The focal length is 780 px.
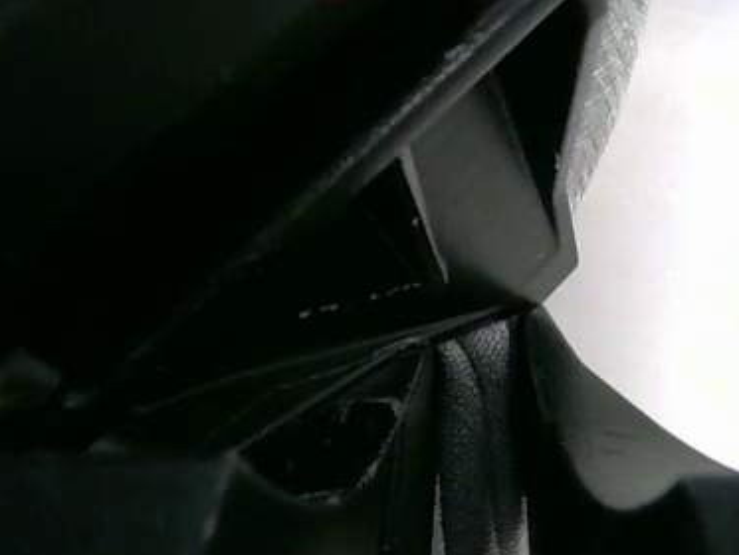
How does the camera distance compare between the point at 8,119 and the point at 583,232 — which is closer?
the point at 8,119

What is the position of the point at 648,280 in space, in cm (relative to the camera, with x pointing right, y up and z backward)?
(5.2, -0.1, -13.9)

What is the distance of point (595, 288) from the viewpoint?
142 mm

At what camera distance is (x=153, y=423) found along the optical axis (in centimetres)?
8.1

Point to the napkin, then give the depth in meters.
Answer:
[478,520], 0.121 meters

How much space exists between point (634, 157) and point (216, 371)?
0.285 ft

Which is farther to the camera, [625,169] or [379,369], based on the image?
[625,169]

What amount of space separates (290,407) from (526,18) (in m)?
0.053

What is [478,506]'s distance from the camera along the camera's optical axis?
12.0 cm

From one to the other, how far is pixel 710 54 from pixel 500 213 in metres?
0.060

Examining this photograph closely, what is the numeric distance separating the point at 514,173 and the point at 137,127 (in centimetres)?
5.8

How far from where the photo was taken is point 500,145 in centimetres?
8.8

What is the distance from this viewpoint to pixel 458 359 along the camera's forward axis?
0.118m

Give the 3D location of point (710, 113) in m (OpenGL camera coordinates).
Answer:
(0.060, 0.029, -0.129)

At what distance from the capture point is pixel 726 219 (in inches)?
5.18

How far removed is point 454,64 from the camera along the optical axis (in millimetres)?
59

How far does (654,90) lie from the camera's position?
131 mm

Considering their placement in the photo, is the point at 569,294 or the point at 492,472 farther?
the point at 569,294
